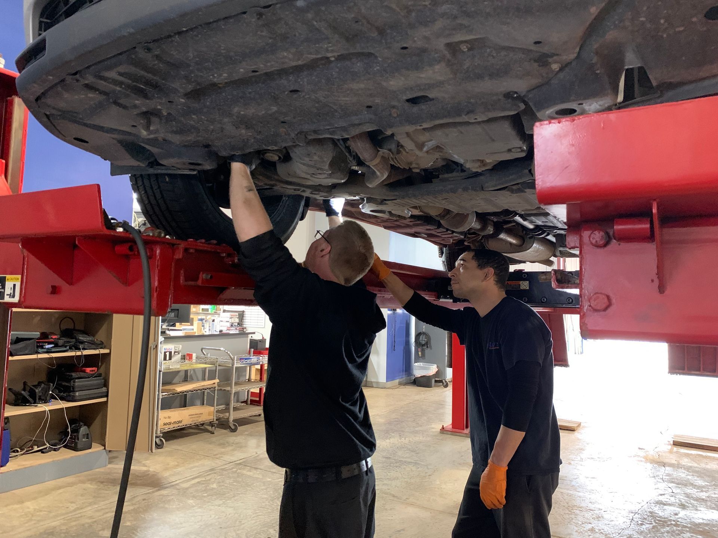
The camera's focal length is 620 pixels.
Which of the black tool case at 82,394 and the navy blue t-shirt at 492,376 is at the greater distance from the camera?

the black tool case

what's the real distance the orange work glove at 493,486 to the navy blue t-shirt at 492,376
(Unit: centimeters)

approximately 42.1 cm

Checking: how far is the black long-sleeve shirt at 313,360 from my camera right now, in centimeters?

approximately 197.5 cm

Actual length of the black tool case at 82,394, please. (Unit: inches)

approximately 14.1 in

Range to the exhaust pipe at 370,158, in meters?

approximately 2.068 m

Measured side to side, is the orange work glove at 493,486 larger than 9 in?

no

